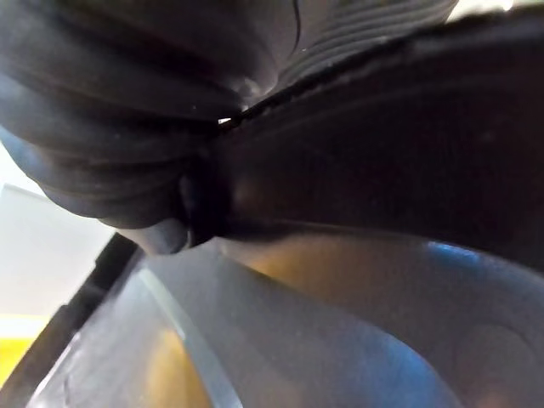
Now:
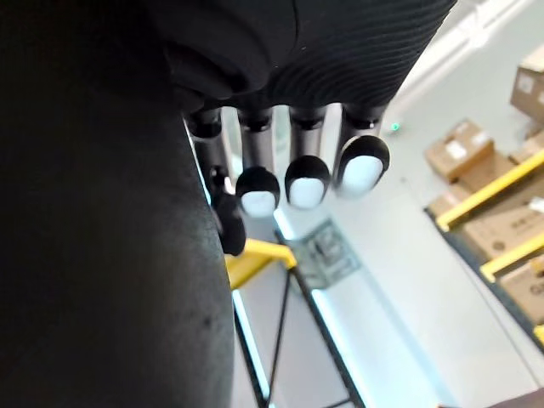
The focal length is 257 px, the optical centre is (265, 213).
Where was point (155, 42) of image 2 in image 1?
moved
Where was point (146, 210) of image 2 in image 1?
moved
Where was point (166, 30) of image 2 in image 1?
moved
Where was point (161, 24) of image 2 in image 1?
moved
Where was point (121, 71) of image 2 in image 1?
moved
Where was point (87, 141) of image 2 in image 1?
moved
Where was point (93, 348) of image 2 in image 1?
on the gripper
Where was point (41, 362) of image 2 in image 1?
on the gripper
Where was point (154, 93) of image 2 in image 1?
moved
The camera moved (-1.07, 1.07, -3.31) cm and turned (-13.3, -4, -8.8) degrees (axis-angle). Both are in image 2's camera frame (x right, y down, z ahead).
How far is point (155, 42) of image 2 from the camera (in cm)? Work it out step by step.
Same point in image 1: it moved, so can't triangulate
Depth ≈ 5.2 cm
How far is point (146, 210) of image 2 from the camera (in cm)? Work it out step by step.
Same point in image 1: it moved, so can't triangulate
Depth ≈ 4.8 cm
